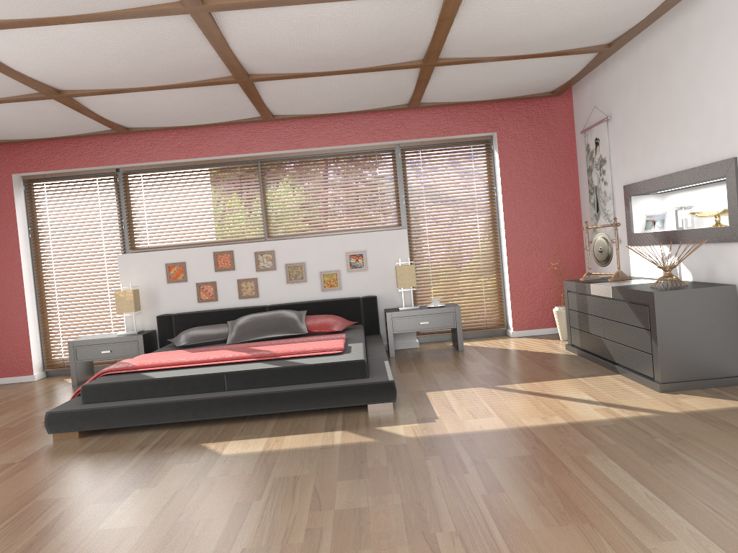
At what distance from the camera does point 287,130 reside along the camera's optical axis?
21.2ft

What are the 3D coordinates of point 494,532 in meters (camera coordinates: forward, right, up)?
(2.19, 0.43, -0.88)

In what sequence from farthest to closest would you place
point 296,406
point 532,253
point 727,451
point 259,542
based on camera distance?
point 532,253 → point 296,406 → point 727,451 → point 259,542

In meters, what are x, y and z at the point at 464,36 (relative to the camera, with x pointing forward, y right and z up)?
(4.20, 0.63, 1.58)

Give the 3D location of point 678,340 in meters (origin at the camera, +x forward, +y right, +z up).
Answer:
(3.86, 1.87, -0.39)

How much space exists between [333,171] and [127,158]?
207cm

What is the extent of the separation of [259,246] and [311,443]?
3274 mm

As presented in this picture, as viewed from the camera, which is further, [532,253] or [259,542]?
[532,253]

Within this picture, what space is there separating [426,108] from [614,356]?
3.19 m

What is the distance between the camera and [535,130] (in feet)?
21.3

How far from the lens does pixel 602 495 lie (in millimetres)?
2421

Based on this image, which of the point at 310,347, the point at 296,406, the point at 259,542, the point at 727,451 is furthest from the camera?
the point at 310,347

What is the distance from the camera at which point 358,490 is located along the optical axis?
8.82 feet

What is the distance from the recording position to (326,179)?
6660mm

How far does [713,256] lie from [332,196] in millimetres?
3688

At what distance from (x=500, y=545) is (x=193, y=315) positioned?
466 centimetres

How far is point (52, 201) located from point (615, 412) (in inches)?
227

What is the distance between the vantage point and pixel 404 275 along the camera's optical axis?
20.1ft

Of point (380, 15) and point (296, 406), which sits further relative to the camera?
point (296, 406)

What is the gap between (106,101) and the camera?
501 centimetres

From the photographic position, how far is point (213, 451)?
136 inches

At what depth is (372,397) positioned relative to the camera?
13.1ft

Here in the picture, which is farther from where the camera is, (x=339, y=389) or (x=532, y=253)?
(x=532, y=253)
